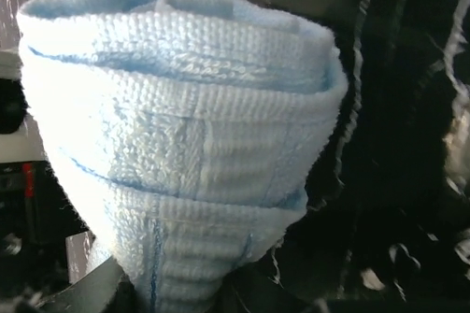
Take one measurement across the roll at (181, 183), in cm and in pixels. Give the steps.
Real span ≈ 6.4 cm
Edges: (83, 220), (334, 126)
Span in pixels = √((334 − 83)² + (220 − 126)²) = 268 px
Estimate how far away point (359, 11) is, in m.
0.105
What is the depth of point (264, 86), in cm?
7.4
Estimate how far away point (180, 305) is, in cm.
9.6
